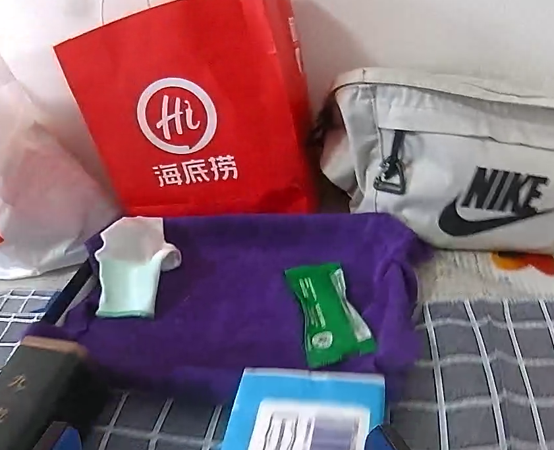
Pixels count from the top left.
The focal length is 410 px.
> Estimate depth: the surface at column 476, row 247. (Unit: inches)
Looks like 15in.
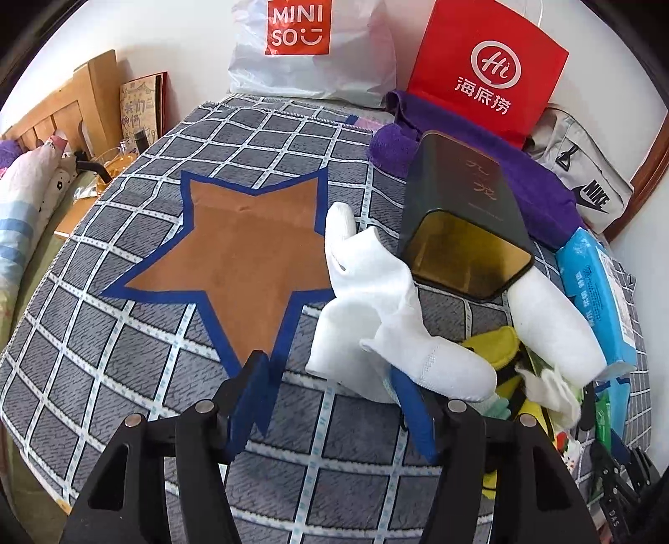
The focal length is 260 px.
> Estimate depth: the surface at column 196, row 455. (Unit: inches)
Looks like 2in.
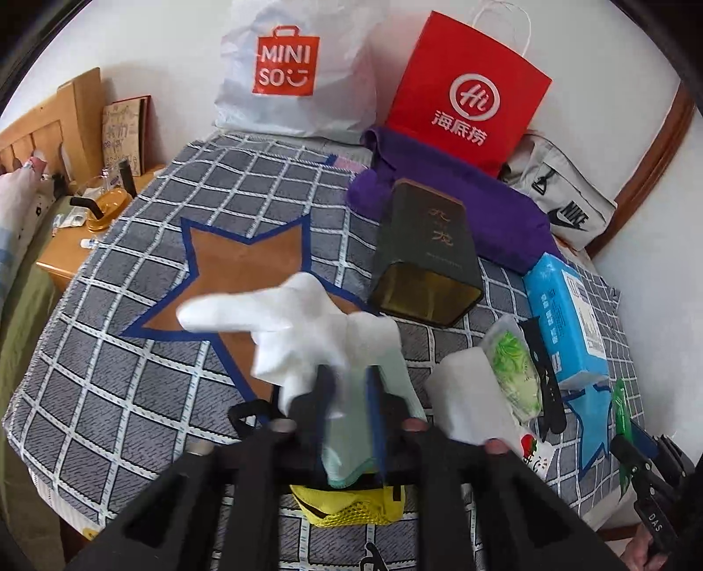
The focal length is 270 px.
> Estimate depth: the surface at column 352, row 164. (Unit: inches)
Looks like 13in.
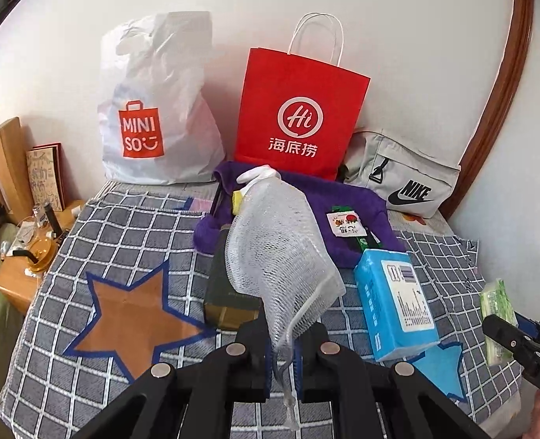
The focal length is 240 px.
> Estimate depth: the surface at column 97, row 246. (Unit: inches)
Looks like 12in.
